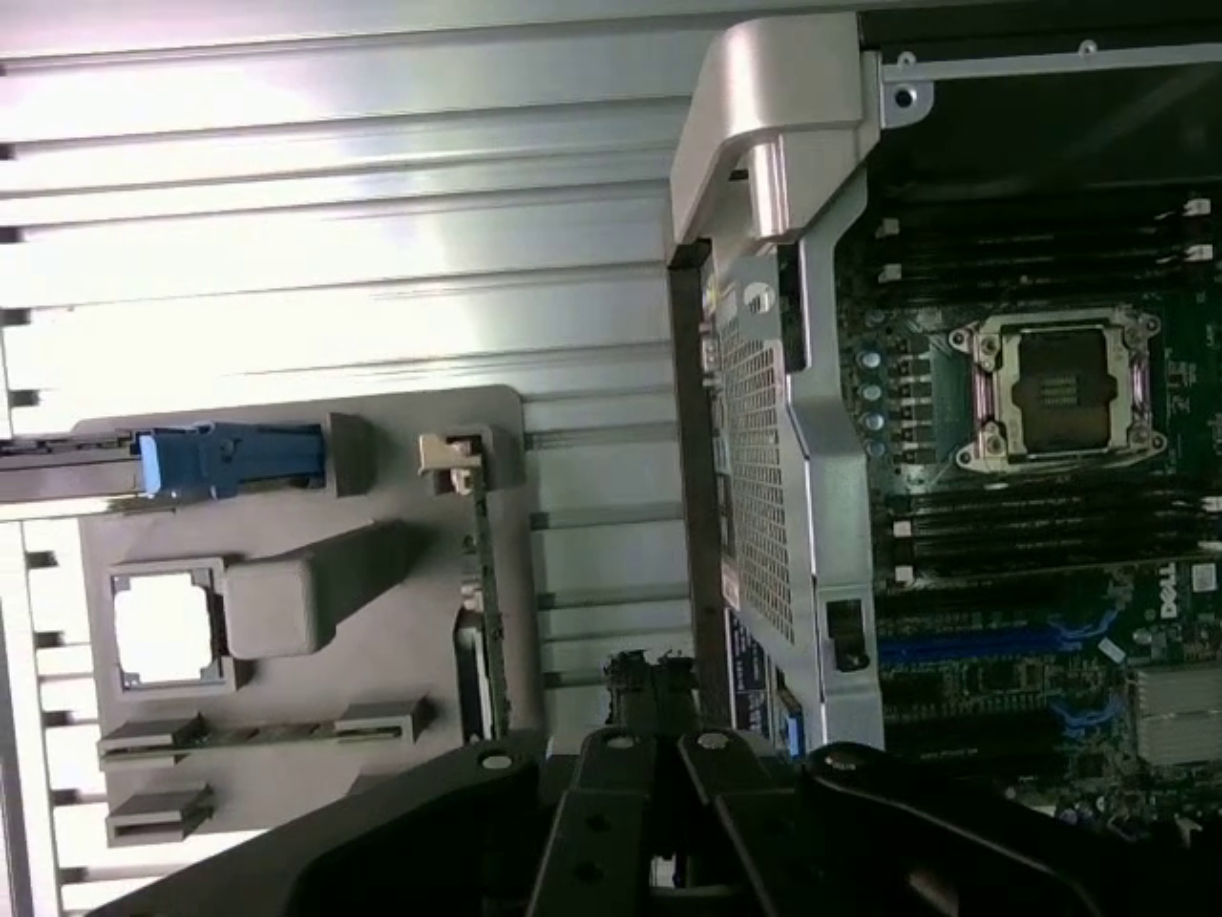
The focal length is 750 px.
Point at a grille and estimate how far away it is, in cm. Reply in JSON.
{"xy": [753, 363], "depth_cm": 25.8}
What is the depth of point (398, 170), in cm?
36.5
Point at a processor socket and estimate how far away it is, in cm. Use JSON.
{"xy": [1062, 377], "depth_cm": 35.2}
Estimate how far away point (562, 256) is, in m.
0.37
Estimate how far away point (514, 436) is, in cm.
36.6
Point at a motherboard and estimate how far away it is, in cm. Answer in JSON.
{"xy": [1033, 342], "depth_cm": 35.1}
